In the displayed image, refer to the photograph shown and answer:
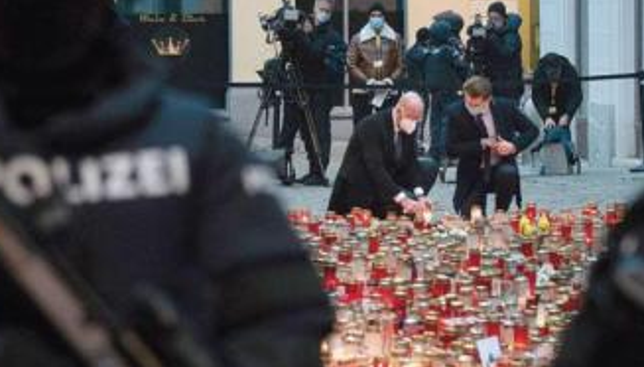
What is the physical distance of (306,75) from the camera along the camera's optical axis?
3569 centimetres

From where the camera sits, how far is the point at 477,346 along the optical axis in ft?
47.5

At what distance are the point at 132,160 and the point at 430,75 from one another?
33.1m

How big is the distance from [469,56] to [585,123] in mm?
3142

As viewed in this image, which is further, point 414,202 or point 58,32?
point 414,202

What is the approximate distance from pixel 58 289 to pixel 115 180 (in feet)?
0.81

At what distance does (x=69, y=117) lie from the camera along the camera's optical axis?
179 inches

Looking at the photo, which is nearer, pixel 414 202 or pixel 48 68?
pixel 48 68

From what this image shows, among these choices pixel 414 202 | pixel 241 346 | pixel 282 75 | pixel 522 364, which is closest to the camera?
pixel 241 346

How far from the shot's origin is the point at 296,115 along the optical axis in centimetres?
3425

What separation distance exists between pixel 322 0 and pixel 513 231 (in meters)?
18.8

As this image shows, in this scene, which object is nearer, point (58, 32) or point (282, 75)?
point (58, 32)

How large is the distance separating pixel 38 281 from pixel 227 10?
2063 inches

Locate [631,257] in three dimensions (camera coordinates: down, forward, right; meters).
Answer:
(0.09, 4.42, 0.38)

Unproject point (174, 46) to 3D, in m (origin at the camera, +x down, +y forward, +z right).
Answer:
(-2.08, 54.23, -2.24)

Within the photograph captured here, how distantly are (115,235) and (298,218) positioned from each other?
15120 millimetres

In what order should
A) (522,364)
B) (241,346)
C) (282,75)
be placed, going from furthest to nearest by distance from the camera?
(282,75) > (522,364) > (241,346)

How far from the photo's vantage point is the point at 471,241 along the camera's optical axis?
59.6ft

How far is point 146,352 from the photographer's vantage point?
4.28 m

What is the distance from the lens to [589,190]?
32.3m

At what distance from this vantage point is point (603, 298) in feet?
14.6

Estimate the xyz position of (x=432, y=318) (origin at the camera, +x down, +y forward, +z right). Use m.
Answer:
(0.58, 15.42, 0.48)

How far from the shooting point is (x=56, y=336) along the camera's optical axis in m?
4.30
